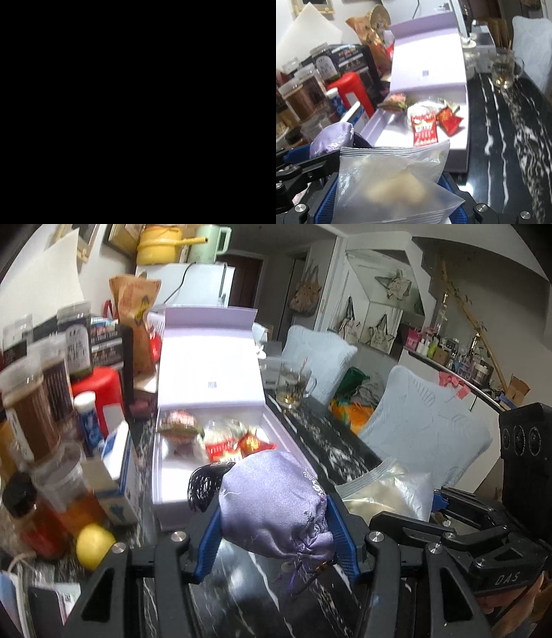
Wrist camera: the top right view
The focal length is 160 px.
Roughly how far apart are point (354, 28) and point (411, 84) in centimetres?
30.9

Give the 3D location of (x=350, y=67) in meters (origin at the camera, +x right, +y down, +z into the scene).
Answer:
(-0.200, -0.150, 0.487)

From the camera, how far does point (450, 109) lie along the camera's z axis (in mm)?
378

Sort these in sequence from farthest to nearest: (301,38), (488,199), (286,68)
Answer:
(301,38)
(286,68)
(488,199)

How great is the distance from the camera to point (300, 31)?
445 millimetres

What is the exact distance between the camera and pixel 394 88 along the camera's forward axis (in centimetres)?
47.3

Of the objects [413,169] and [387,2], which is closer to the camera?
[413,169]

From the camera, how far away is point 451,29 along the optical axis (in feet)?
1.53

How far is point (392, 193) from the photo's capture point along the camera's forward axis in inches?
3.28

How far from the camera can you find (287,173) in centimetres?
8.5

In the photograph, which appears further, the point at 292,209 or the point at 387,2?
the point at 387,2

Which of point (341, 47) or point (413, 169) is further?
point (341, 47)

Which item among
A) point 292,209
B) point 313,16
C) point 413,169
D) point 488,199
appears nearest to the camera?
point 292,209

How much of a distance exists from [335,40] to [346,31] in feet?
0.54

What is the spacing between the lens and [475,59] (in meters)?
0.49

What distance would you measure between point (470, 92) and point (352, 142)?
410 mm

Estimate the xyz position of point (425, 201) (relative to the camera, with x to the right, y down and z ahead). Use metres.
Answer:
(0.008, 0.048, 0.079)

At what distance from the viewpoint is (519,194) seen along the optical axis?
19.2 cm

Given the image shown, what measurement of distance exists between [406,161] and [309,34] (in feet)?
2.12

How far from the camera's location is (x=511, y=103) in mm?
382

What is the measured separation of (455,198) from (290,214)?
0.09 m

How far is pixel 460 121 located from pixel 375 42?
35.1cm

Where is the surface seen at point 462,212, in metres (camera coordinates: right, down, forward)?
(0.027, 0.050, 0.069)
